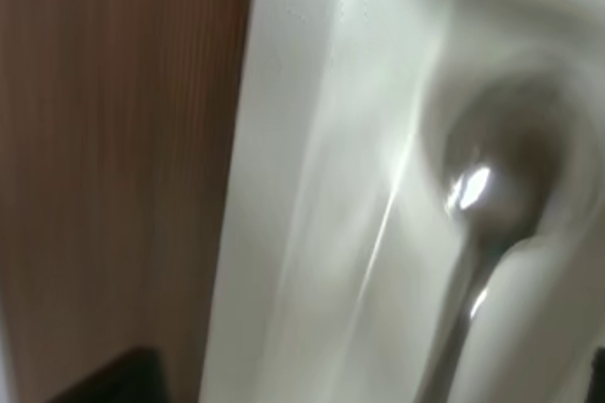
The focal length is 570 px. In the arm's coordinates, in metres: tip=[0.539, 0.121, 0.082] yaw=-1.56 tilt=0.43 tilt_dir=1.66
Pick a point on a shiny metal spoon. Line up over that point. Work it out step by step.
Shiny metal spoon: at (508, 149)
Spot straight below the gripper: (492, 171)
Offset right in the picture ≈ 0.004 m
Offset up in the picture ≈ 0.007 m
Picture right, in the arm's axes = (cos(yaw), sin(yaw)) = (cos(-1.56), sin(-1.56)) = (0.011, -1.000)
Picture up, in the arm's axes = (-sin(yaw), cos(yaw)) = (1.000, 0.011)
Move = offset right × picture right + offset up × picture up = 0.004 × (0.011, -1.000) + 0.007 × (1.000, 0.011) = (0.007, -0.004) m
Goal = tip + move = (0.539, 0.121) + (0.007, -0.004) = (0.546, 0.117) m
Distance to move = √(0.007² + (-0.004)²) = 0.008 m
Already lined up (within 0.02 m)? 0.008 < 0.02, so yes
